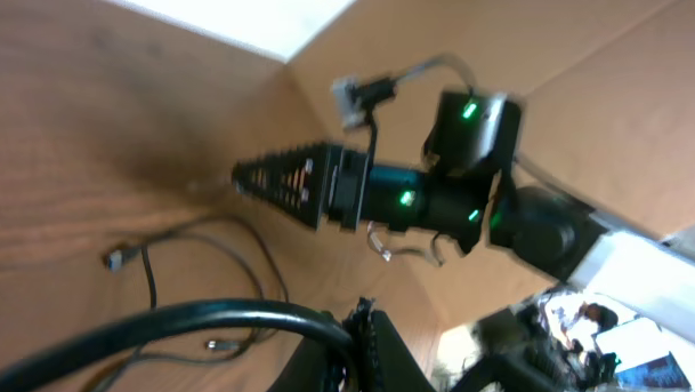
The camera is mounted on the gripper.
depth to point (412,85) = 85.7 cm
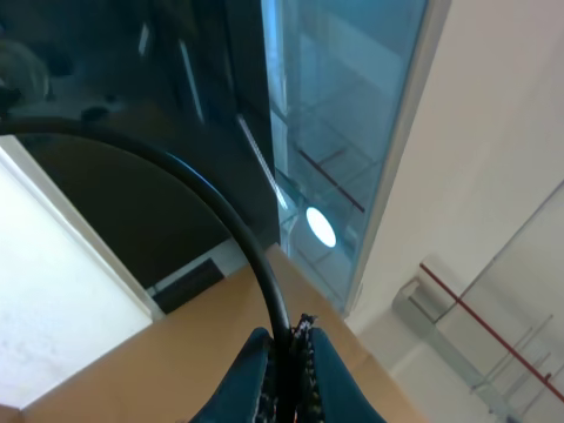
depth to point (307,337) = 8.4 cm
